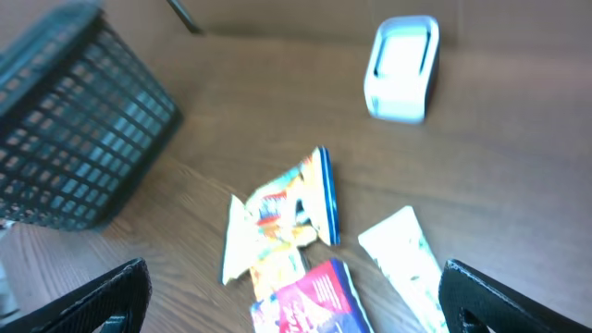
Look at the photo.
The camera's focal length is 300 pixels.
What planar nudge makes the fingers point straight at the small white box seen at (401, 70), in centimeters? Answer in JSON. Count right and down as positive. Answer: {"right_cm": 15.2, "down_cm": -1.7}
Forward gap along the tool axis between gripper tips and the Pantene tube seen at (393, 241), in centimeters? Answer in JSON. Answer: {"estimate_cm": 21.8}
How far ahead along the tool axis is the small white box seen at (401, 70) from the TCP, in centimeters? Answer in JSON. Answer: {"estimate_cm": 37.3}
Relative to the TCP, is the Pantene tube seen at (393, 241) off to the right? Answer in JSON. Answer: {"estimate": true}
